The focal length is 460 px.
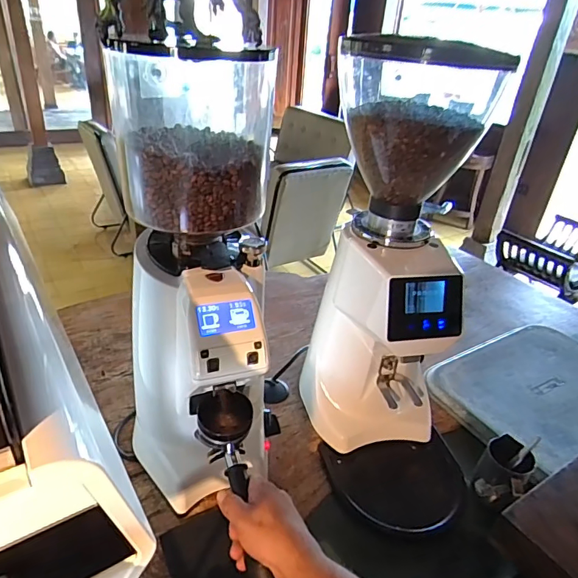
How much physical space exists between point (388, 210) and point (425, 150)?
0.116 metres

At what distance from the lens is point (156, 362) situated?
59.5 cm

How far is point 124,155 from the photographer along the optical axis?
0.485 meters

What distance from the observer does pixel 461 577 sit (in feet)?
1.957

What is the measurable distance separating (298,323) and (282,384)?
0.660ft

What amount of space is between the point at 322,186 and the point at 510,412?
175.6 centimetres

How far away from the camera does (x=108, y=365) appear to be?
0.880 metres

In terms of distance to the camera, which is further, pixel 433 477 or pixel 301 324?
pixel 301 324

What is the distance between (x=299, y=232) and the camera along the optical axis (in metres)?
2.465

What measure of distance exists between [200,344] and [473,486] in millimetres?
497

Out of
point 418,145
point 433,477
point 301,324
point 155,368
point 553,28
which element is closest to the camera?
point 418,145

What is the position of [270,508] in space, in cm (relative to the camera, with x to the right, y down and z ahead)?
(-2.0, 23.2, 48.2)

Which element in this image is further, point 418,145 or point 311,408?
point 311,408

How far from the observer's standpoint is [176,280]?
536mm

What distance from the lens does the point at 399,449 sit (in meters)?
0.797

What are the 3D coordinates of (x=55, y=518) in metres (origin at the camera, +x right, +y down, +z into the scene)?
(-0.102, 0.100, 0.200)

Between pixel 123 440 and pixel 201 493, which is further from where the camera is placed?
pixel 123 440

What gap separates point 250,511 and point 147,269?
11.73 inches

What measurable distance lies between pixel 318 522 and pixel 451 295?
0.380 metres

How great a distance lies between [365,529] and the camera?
25.81 inches

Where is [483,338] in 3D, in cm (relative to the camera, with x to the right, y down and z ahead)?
(44.3, 11.4, 104.0)

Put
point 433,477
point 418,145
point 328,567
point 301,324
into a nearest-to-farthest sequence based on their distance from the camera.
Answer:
point 328,567
point 418,145
point 433,477
point 301,324

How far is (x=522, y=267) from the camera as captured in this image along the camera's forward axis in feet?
7.899
